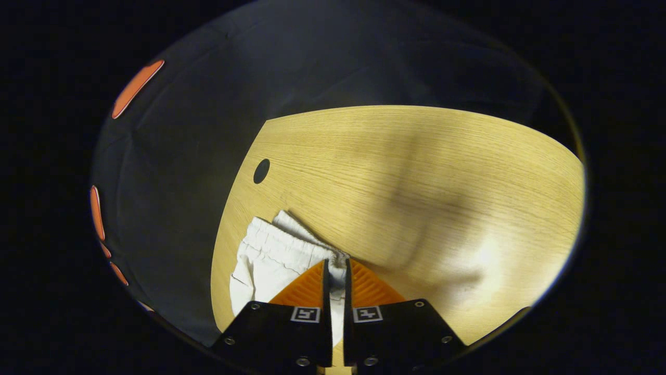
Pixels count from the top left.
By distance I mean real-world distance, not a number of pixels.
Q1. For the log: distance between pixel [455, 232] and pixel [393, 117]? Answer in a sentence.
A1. Measured point to point, pixel [455, 232] and pixel [393, 117] are 0.176 meters apart.

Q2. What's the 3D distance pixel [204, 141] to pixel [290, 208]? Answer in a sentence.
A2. The actual distance between pixel [204, 141] and pixel [290, 208] is close to 0.344 meters.

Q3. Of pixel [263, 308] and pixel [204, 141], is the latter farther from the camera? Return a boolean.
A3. True

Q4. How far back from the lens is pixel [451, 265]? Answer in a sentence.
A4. The camera is separated from pixel [451, 265] by 0.100 meters.

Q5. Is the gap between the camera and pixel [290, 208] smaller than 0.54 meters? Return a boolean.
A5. True

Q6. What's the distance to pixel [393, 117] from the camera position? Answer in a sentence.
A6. The photo places pixel [393, 117] at a depth of 0.194 meters.

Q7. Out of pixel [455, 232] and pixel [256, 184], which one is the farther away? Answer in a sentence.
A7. Measured from the camera, the farther of pixel [455, 232] and pixel [256, 184] is pixel [256, 184].

